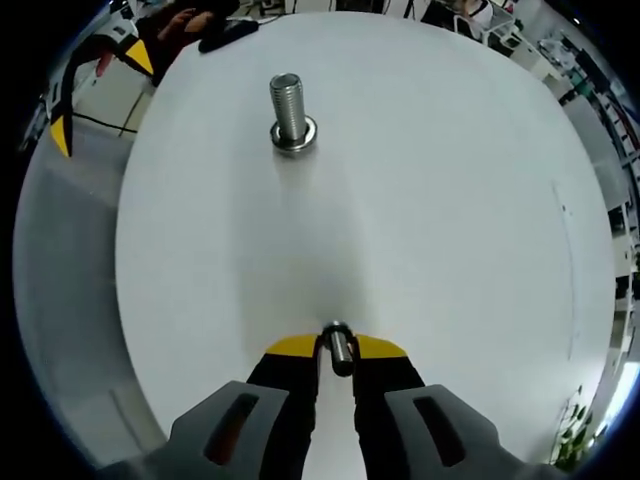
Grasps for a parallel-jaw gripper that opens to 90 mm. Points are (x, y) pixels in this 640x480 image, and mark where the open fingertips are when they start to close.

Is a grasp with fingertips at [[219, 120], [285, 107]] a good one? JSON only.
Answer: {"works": false, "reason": "finger_hits_object"}

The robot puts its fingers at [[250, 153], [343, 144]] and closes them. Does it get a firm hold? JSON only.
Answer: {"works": false, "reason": "misses"}

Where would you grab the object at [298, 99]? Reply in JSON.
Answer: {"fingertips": [[260, 123], [320, 111]]}

